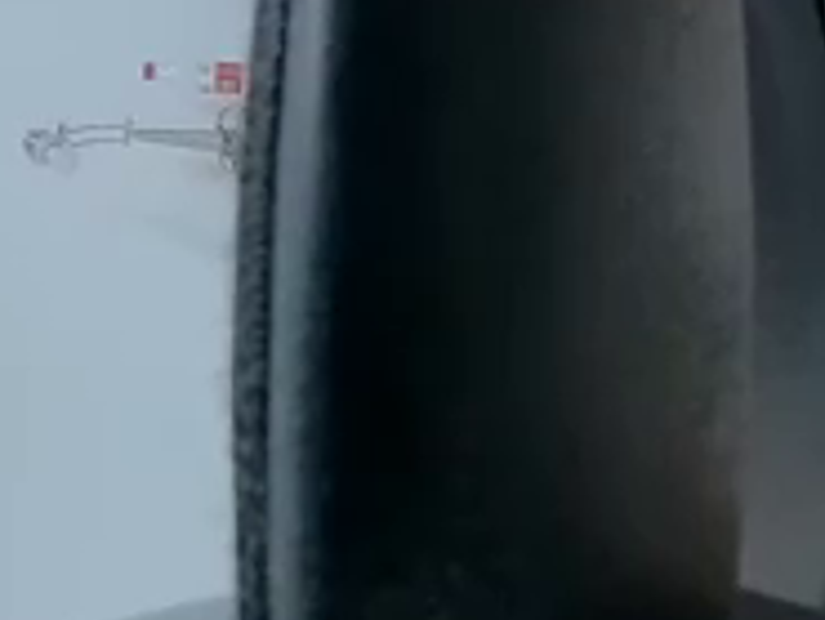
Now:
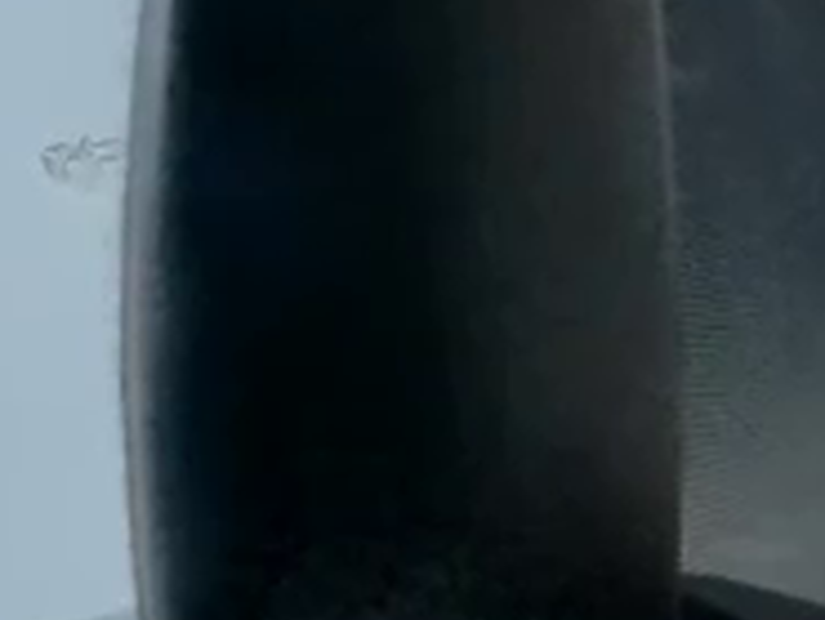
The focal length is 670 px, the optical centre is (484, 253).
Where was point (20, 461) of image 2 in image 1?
[6, 419]
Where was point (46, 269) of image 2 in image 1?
[36, 248]
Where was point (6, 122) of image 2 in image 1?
[3, 112]
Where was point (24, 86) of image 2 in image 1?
[20, 79]
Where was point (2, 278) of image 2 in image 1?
out of view
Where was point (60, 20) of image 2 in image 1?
[55, 18]
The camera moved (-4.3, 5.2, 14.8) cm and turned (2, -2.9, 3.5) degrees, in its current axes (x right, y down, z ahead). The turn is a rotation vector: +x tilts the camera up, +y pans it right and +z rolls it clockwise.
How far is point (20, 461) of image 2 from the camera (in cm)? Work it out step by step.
Match in image 1: (6, 419)
Lens distortion: too large to triangulate
Depth by eye ≈ 94.7 cm
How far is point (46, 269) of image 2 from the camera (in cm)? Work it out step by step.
Match in image 1: (36, 248)
Lens distortion: too large to triangulate
Depth by eye ≈ 101.7 cm
